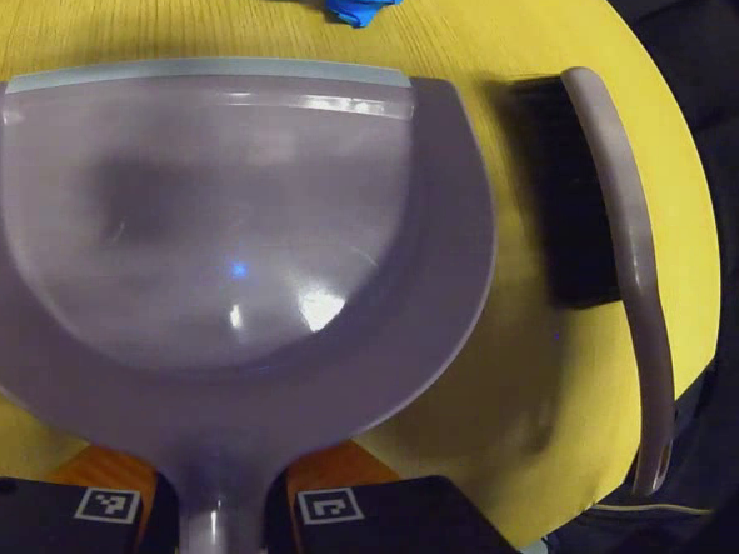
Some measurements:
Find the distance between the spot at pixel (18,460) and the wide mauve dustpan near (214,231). 0.151 m.
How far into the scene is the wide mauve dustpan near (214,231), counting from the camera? 0.142 m.
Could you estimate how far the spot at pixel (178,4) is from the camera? 0.147 m.
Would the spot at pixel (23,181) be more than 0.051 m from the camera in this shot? Yes.
